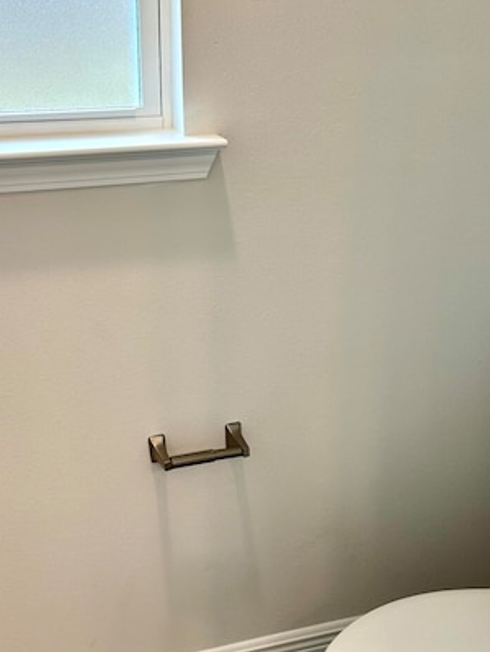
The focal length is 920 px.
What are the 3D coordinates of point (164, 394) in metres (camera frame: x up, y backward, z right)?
(-0.13, -1.72, -0.15)

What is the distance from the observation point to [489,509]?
2075 millimetres

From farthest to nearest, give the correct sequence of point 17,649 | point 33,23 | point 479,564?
point 479,564, point 17,649, point 33,23

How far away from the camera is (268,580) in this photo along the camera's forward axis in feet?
6.39

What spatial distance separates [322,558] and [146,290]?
0.73 meters

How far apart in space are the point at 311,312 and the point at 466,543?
712mm

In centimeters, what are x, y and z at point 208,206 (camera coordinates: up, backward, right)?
(21, -162, -7)

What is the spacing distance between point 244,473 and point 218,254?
460mm

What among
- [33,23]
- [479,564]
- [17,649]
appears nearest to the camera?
[33,23]

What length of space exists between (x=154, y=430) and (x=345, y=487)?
446 mm

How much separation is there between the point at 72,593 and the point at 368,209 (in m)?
0.94

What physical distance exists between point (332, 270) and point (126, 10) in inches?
23.7

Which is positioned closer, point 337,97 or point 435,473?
point 337,97

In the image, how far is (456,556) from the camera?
2092 mm

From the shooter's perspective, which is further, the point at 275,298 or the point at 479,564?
the point at 479,564

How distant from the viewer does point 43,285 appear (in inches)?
61.9

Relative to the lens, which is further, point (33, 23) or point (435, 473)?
point (435, 473)

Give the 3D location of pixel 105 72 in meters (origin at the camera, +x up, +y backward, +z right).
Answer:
(0.44, -1.58, -0.24)

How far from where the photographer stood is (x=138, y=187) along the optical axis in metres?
1.56

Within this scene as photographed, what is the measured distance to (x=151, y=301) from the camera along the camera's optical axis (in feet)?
5.41

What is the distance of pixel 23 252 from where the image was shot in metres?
1.54

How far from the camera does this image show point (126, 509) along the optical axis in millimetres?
1780

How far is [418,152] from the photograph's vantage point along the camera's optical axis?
1.72 metres
